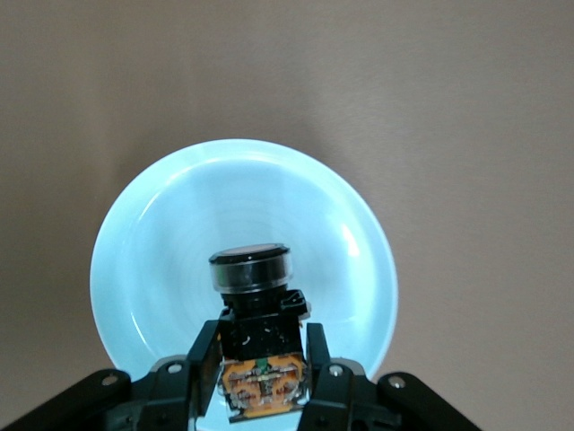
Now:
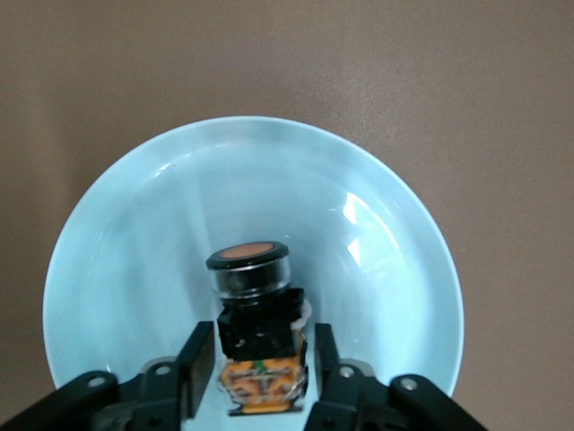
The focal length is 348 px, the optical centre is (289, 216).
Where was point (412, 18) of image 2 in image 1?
[361, 61]
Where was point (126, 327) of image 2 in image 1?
[148, 296]
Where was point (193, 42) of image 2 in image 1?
[196, 81]
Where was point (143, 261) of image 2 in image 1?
[161, 247]
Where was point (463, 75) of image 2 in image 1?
[401, 105]
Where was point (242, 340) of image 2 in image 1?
moved
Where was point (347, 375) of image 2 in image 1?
on the gripper
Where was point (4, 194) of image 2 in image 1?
[56, 196]
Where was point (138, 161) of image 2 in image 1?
[157, 172]
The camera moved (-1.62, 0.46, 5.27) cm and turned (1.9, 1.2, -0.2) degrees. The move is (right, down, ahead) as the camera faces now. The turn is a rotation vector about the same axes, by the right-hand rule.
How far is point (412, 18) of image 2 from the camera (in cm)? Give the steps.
In image 1: (361, 61)
Lens distortion: small
Without the rotation = (361, 61) rotated by (-1.9, -1.2, 0.2) degrees = (353, 75)
Parallax in x = 353 - 412 = -59 px
Pixels from centre = 353 - 289 = 64 px
Depth = (focal length * move right - pixels from centre * move ahead) / parallax = (348 * (-1.62) - 64 * 5.27) / (-59) = (-563.76 - 337.28) / (-59) = -901.04 / (-59) = 15.3 cm
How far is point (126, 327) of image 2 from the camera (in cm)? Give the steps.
In image 1: (148, 296)
Lens distortion: small
Without the rotation = (148, 296) rotated by (-1.9, -1.2, 0.2) degrees = (138, 308)
Parallax in y = 308 - 327 = -19 px
Pixels from centre = 308 - 216 = 92 px
Depth = (focal length * move down - pixels from centre * move ahead) / parallax = (348 * 0.46 - 92 * 5.27) / (-19) = (160.08 - 484.84) / (-19) = -324.76 / (-19) = 17.1 cm
